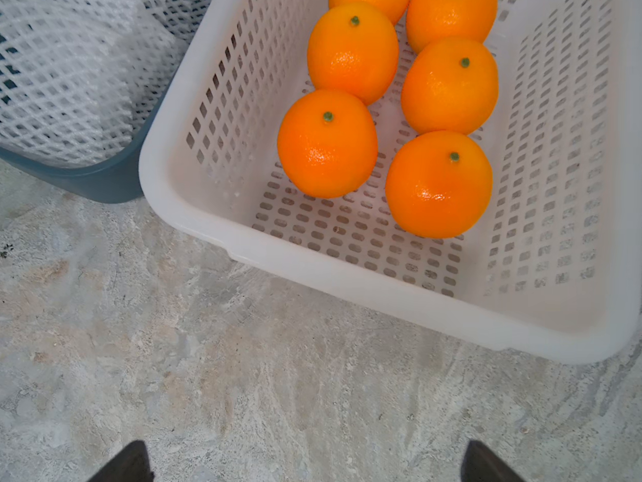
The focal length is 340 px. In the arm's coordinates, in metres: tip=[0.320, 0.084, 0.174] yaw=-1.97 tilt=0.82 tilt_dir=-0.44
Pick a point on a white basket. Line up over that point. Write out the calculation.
White basket: at (355, 274)
Where the gripper would land: (289, 420)
Gap right in the picture ≈ 0.029 m
Gap up in the picture ≈ 0.068 m
Picture right, in the arm's axes = (cos(yaw), sin(yaw)) = (cos(-1.97), sin(-1.97)) = (-0.389, -0.921)
Picture up, in the arm's axes = (-sin(yaw), cos(yaw)) = (0.921, -0.389)
Move = gap right * picture right + gap up * picture up = 0.029 * (-0.389, -0.921) + 0.068 * (0.921, -0.389) = (0.051, -0.053) m
New position = tip + move = (0.320, 0.084) + (0.051, -0.053) = (0.371, 0.031) m
Length of the move = sqrt(0.051^2 + (-0.053)^2) = 0.074 m
Lined up before moving (within 0.02 m)? 0.074 >= 0.02, so no
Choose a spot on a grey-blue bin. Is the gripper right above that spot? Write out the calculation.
Grey-blue bin: at (80, 183)
Where the gripper would land: (289, 420)
Gap right in the picture ≈ -0.148 m
Gap up in the picture ≈ 0.140 m
Picture right, in the arm's axes = (cos(yaw), sin(yaw)) = (cos(-1.97), sin(-1.97)) = (-0.389, -0.921)
Picture up, in the arm's axes = (-sin(yaw), cos(yaw)) = (0.921, -0.389)
Move = gap right * picture right + gap up * picture up = -0.148 * (-0.389, -0.921) + 0.140 * (0.921, -0.389) = (0.187, 0.082) m
New position = tip + move = (0.320, 0.084) + (0.187, 0.082) = (0.507, 0.166) m
Length of the move = sqrt(0.187^2 + 0.082^2) = 0.204 m
Lined up (within 0.02 m)? 0.204 >= 0.02, so no
